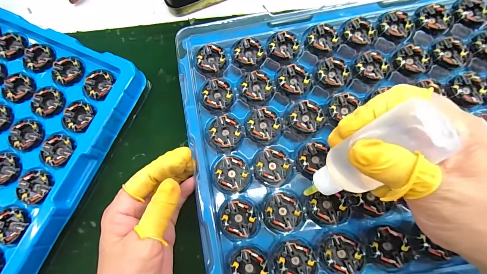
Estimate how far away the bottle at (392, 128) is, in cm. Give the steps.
Endpoints: (304, 191), (457, 129)
True size: about 11.0 cm
Size in pixels = sqrt((457 - 304)^2 + (191 - 129)^2) = 165 px
Focal length: about 270 px
Depth = focal length * true size / size in pixels = 270 * 11.0 / 165 = 18.0 cm
